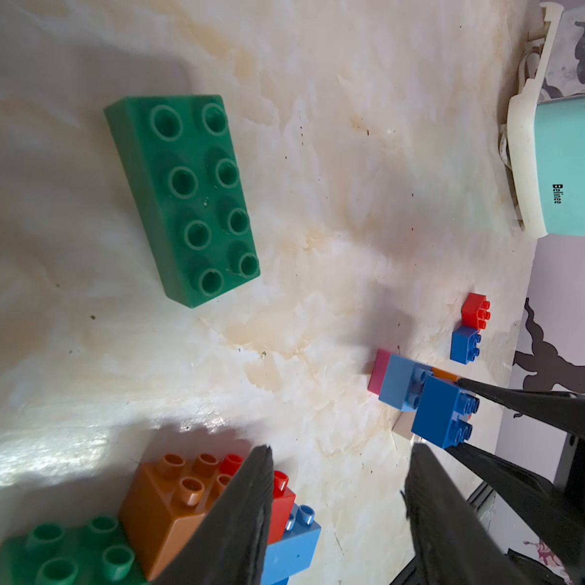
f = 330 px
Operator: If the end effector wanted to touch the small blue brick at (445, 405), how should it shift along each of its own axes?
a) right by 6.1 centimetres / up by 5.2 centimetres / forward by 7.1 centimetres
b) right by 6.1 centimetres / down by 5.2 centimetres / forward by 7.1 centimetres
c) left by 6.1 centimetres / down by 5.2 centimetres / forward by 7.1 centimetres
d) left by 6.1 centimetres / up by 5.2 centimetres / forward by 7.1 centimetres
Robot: b
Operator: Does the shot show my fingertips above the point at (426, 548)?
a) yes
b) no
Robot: a
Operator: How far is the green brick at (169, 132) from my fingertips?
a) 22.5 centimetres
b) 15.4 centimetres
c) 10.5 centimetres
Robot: c
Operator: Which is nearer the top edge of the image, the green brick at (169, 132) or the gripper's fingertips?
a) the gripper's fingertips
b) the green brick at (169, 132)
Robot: b
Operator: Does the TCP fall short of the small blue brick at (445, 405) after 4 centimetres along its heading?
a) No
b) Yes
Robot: b
